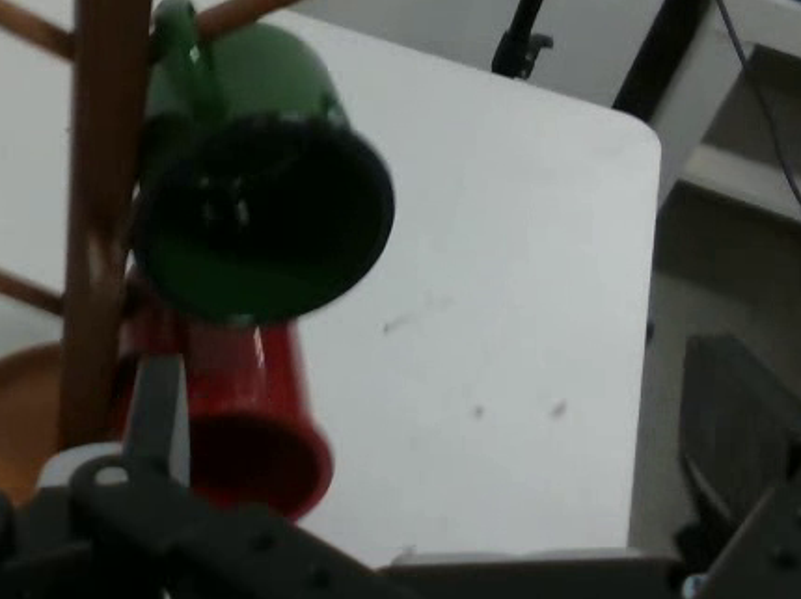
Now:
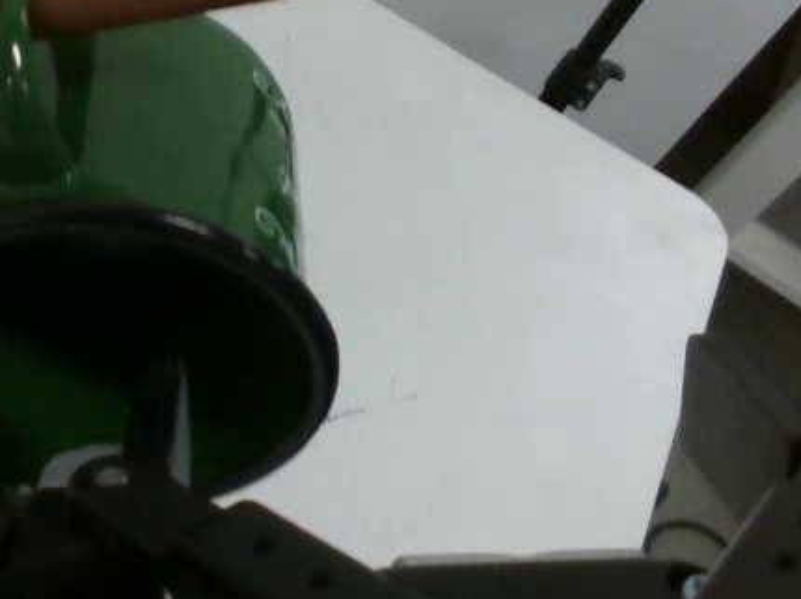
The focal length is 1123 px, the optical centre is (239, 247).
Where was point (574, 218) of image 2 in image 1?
[536, 151]
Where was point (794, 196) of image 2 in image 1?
[731, 117]
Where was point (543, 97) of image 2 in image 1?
[494, 71]
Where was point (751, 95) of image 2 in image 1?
[678, 44]
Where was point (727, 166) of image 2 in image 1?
[664, 102]
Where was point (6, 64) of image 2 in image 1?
[192, 59]
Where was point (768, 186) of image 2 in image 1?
[702, 111]
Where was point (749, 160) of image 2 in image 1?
[681, 92]
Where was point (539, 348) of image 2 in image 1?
[532, 249]
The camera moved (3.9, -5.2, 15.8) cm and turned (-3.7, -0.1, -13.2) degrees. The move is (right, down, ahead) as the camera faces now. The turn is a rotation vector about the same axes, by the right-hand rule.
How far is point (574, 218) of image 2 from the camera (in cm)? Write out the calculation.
In image 1: (536, 151)
Lens distortion: small
Corrected for the turn = (536, 151) rotated by (3.7, 0.1, 13.2) degrees = (562, 149)
Disparity in y = 149 − 218 = -69 px
Pixels from centre = 149 − 247 = -98 px
Depth = (focal length × move down − pixels from centre × move ahead) / disparity = (1123 × (-5.2) − (-98) × 15.8) / (-69) = (-5839.6 − (-1548.4)) / (-69) = -4291.2 / (-69) = 62.2 cm
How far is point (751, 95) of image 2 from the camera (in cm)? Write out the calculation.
In image 1: (678, 44)
Lens distortion: small
Corrected for the turn = (678, 44) rotated by (3.7, 0.1, 13.2) degrees = (729, 76)
Disparity in x = 729 − 751 = -22 px
Pixels from centre = 729 − 239 = 490 px
Depth = (focal length × move right − pixels from centre × move ahead) / disparity = (1123 × 3.9 − 490 × 15.8) / (-22) = (4379.7 − 7742) / (-22) = -3362.3 / (-22) = 152.8 cm
